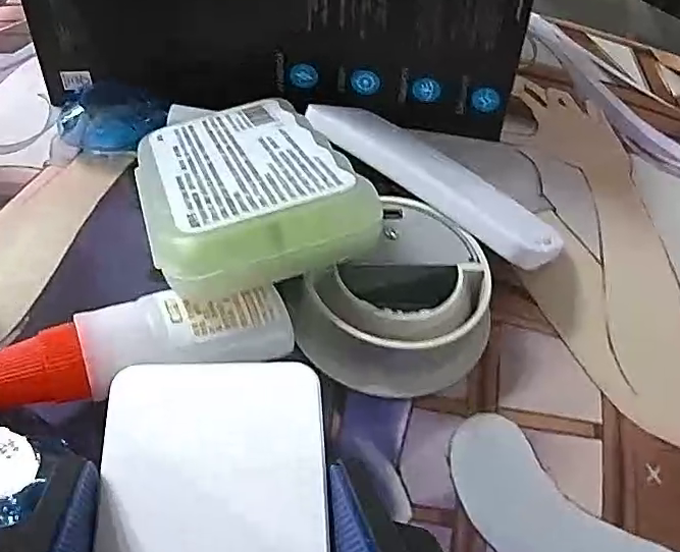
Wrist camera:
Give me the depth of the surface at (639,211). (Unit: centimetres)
~21.5cm
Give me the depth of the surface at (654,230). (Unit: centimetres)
~20.9cm
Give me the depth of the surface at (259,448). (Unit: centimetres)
~11.7cm
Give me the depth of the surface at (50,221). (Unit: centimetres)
~18.7cm
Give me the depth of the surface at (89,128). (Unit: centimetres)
~20.7cm
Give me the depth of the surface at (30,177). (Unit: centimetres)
~20.0cm
